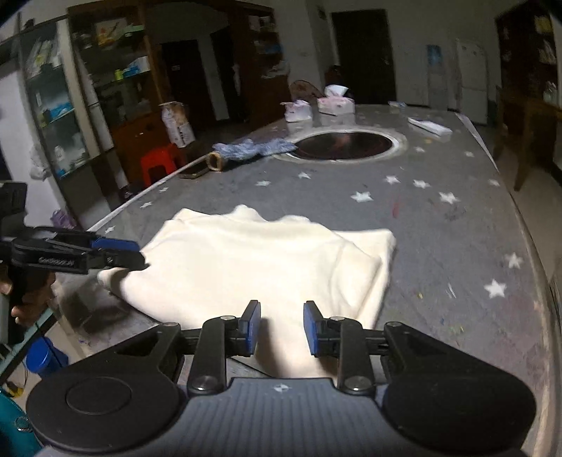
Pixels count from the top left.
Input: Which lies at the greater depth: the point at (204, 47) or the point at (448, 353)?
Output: The point at (204, 47), it's more distant.
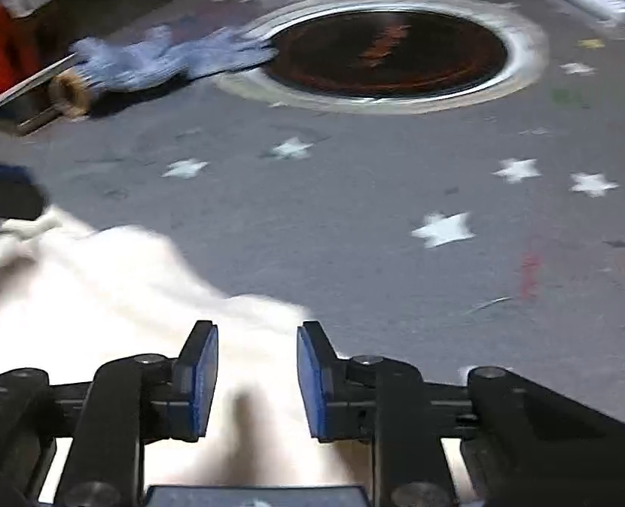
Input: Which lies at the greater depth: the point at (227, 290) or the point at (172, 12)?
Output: The point at (172, 12), it's more distant.
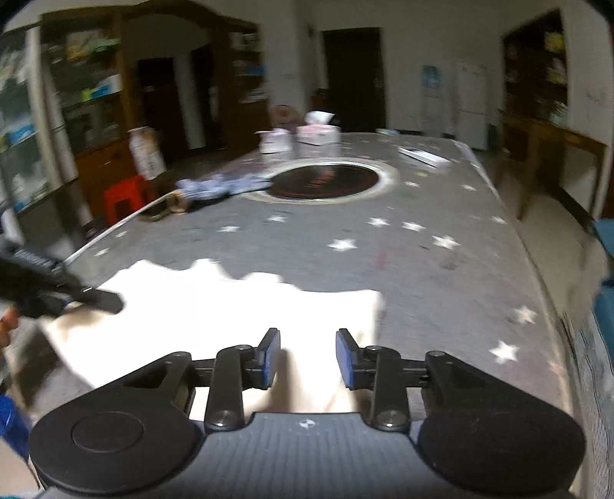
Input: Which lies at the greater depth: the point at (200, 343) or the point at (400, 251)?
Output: The point at (400, 251), it's more distant.
